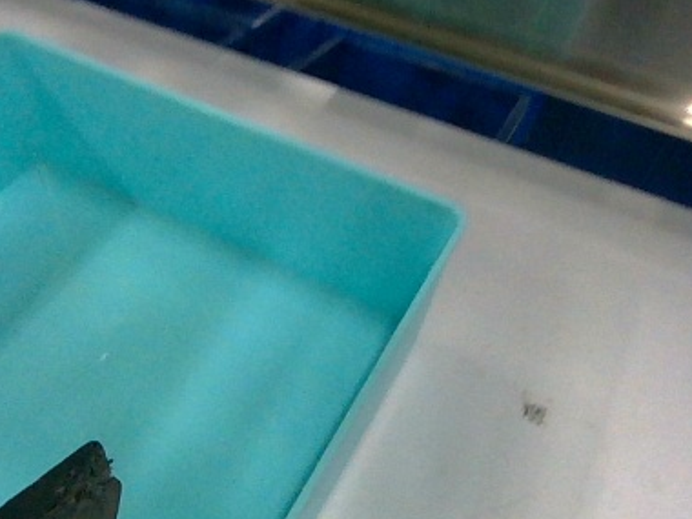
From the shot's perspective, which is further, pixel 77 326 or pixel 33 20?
pixel 33 20

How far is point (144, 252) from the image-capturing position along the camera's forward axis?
0.475m

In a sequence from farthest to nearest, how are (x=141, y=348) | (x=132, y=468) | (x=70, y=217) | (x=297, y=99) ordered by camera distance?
(x=297, y=99) > (x=70, y=217) > (x=141, y=348) > (x=132, y=468)

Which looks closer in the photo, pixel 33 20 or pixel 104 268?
pixel 104 268

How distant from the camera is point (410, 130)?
59.5cm

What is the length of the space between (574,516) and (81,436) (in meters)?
0.265

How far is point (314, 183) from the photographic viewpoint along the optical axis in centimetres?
41.5

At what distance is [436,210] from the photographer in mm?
392

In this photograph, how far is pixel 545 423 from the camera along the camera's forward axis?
0.414 metres

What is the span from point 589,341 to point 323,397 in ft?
0.583

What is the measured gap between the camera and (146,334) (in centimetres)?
43.1

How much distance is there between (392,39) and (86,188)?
24.3 centimetres

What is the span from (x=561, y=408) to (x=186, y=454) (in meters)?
0.216

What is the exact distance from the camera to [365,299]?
45.5 cm

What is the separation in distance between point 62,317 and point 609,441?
1.080 ft

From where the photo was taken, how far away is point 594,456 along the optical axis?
403 millimetres

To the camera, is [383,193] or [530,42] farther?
[530,42]

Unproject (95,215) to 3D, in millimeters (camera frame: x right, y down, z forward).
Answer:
(-168, -29, 493)

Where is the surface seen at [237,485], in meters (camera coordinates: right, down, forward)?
(-0.056, 0.117, 0.370)

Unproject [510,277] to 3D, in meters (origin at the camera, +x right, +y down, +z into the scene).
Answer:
(0.111, 0.013, 0.492)

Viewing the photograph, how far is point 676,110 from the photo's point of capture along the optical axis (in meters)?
0.490

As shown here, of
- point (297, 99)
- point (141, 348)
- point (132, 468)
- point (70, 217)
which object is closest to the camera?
point (132, 468)

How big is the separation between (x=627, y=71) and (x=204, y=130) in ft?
0.917
